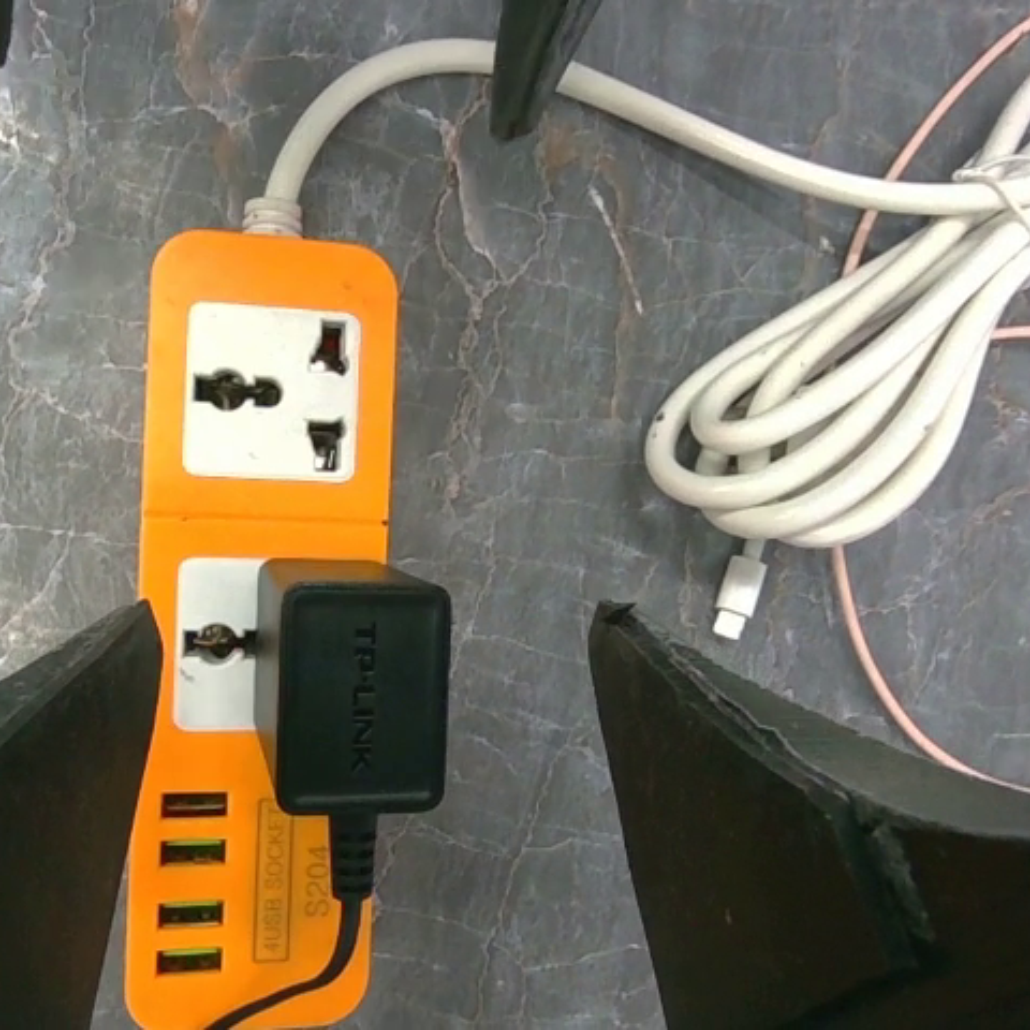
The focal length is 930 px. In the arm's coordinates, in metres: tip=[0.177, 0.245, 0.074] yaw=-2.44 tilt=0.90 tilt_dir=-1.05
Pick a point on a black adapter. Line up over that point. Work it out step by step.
Black adapter: pixel (352, 621)
Going straight down, the gripper lands at: (374, 622)
Error right in the picture ≈ -0.007 m
Error up in the picture ≈ 0.002 m
Picture right, in the arm's axes = (cos(yaw), sin(yaw)) = (cos(-2.44), sin(-2.44)) = (-0.764, -0.645)
Picture up, in the arm's axes = (-sin(yaw), cos(yaw)) = (0.645, -0.764)
Move = error right * picture right + error up * picture up = -0.007 * (-0.764, -0.645) + 0.002 * (0.645, -0.764) = (0.007, 0.003) m
Goal = tip + move = (0.177, 0.245) + (0.007, 0.003) = (0.184, 0.248) m
Distance to move = sqrt(0.007^2 + 0.003^2) = 0.008 m
Lined up already (within 0.02 m)? 0.008 < 0.02, so yes
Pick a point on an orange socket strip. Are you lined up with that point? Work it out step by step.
Orange socket strip: pixel (232, 910)
Going straight down, the gripper lands at: (374, 622)
Error right in the picture ≈ -0.020 m
Error up in the picture ≈ -0.061 m
Picture right, in the arm's axes = (cos(yaw), sin(yaw)) = (cos(-2.44), sin(-2.44)) = (-0.764, -0.645)
Picture up, in the arm's axes = (-sin(yaw), cos(yaw)) = (0.645, -0.764)
Move = error right * picture right + error up * picture up = -0.020 * (-0.764, -0.645) + (-0.061) * (0.645, -0.764) = (-0.024, 0.060) m
Goal = tip + move = (0.177, 0.245) + (-0.024, 0.060) = (0.153, 0.305) m
Distance to move = sqrt((-0.024)^2 + 0.060^2) = 0.065 m
Lined up (within 0.02 m)? 0.065 >= 0.02, so no
